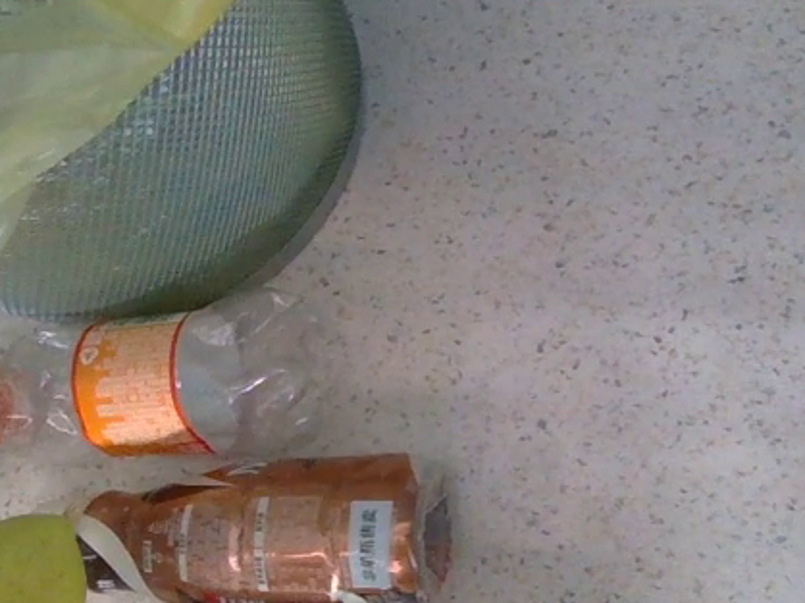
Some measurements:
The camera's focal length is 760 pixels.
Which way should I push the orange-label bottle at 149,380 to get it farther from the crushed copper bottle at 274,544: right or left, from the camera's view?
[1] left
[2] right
1
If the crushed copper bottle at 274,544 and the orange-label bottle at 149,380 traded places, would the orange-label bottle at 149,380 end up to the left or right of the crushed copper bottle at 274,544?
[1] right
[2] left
1
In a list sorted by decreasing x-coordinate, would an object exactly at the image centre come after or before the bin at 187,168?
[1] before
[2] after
1
